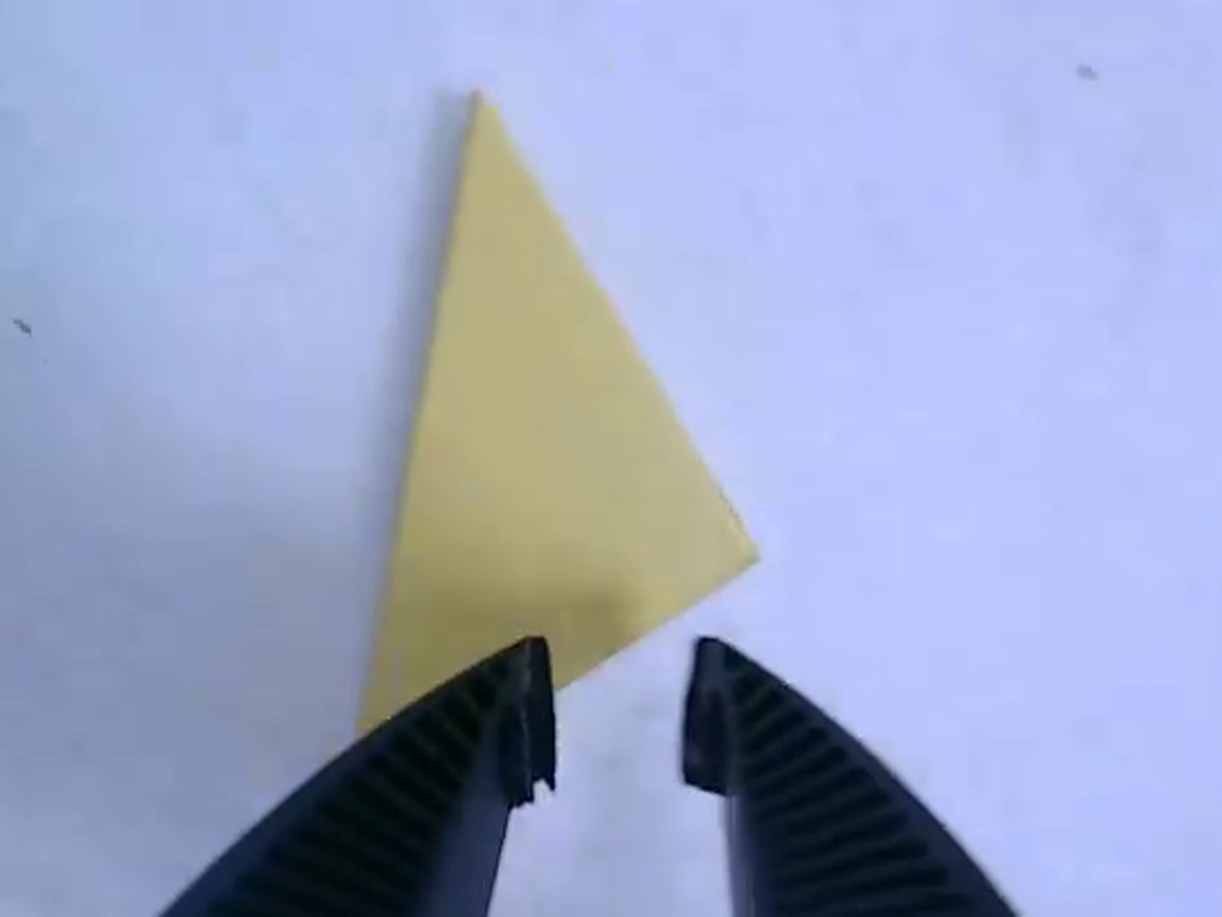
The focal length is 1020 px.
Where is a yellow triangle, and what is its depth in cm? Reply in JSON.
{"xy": [569, 518], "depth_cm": 15.4}
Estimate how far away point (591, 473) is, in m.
0.153
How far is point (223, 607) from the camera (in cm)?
15.4
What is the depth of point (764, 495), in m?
0.162
